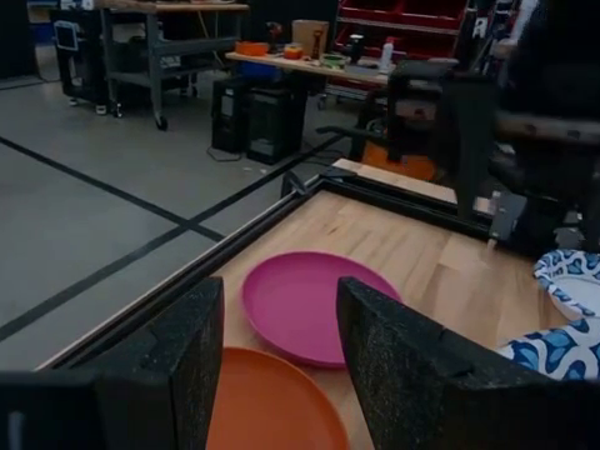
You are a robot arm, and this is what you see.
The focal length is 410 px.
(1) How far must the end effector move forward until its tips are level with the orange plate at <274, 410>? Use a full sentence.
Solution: The axial distance from the jaws to the orange plate at <274, 410> is 7.8 in.
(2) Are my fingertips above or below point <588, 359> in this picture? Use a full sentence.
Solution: The fingertips appear above point <588, 359> in the picture.
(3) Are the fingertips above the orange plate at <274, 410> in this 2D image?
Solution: Yes.
